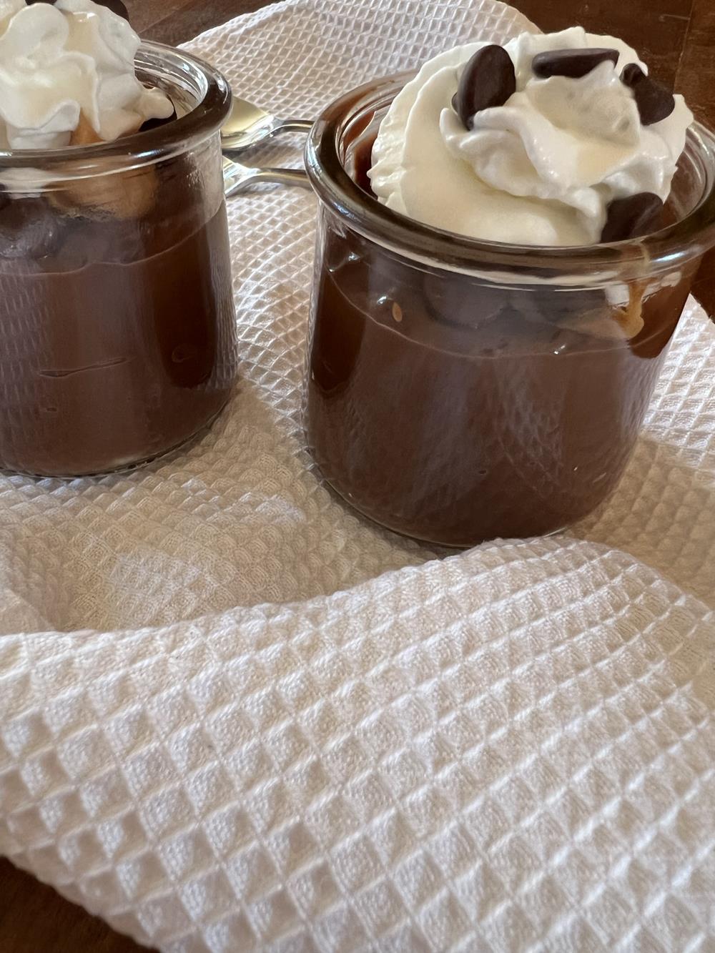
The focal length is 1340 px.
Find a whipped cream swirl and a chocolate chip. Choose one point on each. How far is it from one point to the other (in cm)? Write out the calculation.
Whipped cream swirl: pixel (526, 146), depth ≈ 25.1 cm
Chocolate chip: pixel (485, 83), depth ≈ 25.5 cm
Offset across the image ≈ 1.5 cm
Depth offset = 25.5 − 25.1 = 0.4 cm
Total distance = √(offset across the image² + depth offset²) = √(1.5² + 0.4²) = 1.6 cm
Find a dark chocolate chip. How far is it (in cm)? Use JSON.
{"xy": [571, 62], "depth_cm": 25.6}
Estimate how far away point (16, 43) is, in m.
0.268
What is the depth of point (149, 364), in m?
0.292
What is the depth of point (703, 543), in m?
0.305
